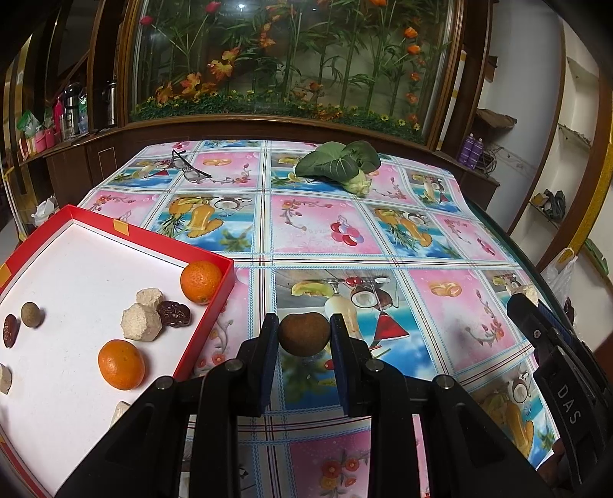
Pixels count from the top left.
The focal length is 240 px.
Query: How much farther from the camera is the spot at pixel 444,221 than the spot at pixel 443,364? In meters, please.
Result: My estimate is 0.200 m.
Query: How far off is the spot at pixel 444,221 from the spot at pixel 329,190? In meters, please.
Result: Just about 0.207 m.
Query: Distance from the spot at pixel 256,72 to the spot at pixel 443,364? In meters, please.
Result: They're about 1.244 m apart.
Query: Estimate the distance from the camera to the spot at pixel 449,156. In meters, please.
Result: Maybe 1.196 m.
